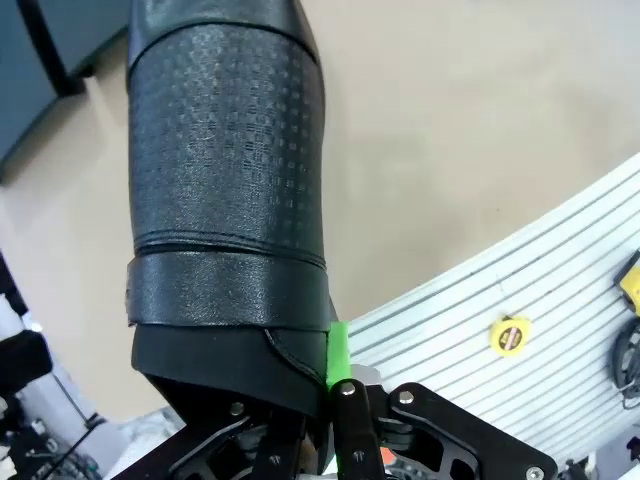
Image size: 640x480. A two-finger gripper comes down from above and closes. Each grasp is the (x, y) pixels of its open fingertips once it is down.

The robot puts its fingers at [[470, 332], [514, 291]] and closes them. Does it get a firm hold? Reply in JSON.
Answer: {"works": false, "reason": "misses"}

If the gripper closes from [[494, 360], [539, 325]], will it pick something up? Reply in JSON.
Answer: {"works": false, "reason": "slips"}

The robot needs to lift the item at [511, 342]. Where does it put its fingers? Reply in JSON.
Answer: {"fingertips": [[486, 350], [529, 311]]}

